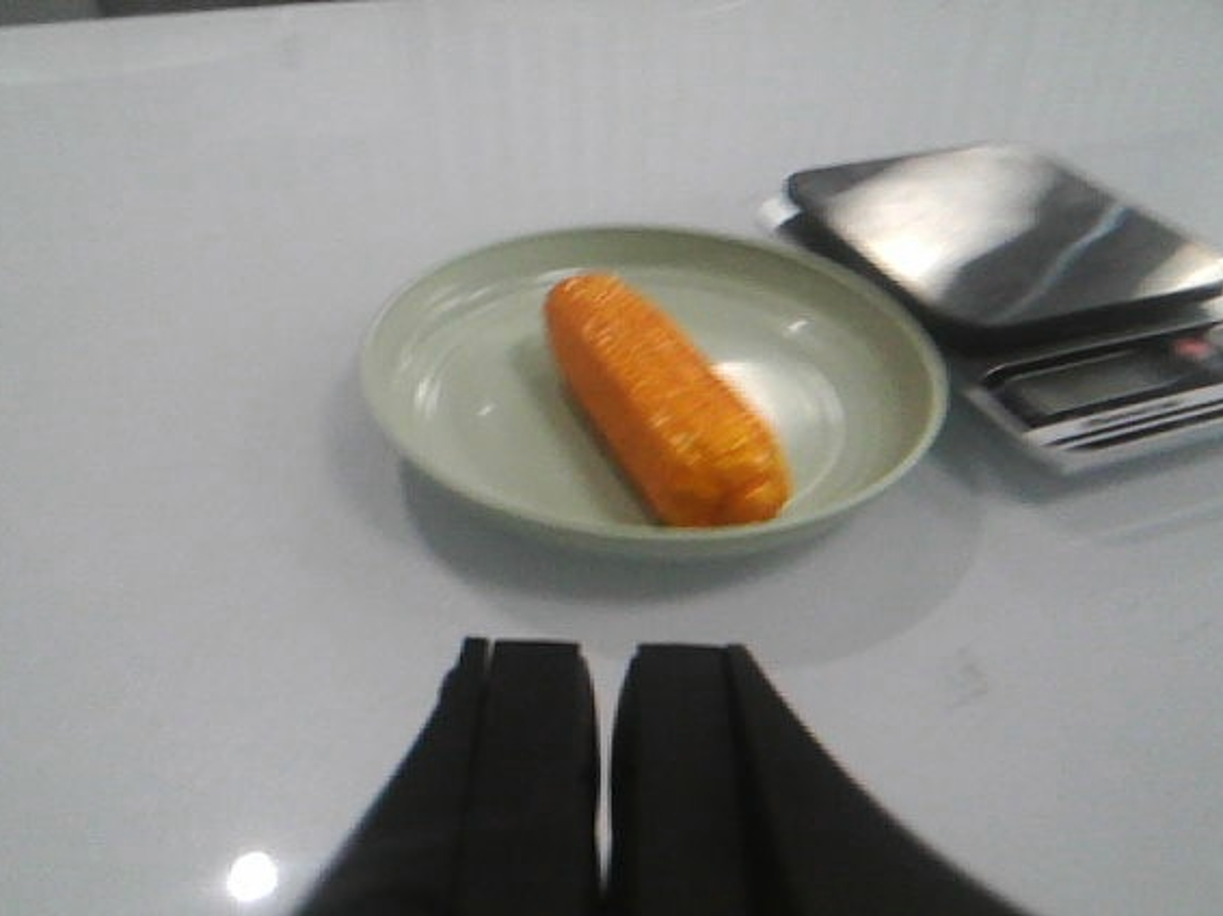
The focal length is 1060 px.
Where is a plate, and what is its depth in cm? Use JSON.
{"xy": [807, 335], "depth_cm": 41.5}
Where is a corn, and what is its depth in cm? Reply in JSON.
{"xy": [696, 452], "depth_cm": 30.3}
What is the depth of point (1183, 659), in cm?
30.5
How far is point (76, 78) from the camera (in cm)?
62.7
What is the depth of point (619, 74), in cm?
65.9
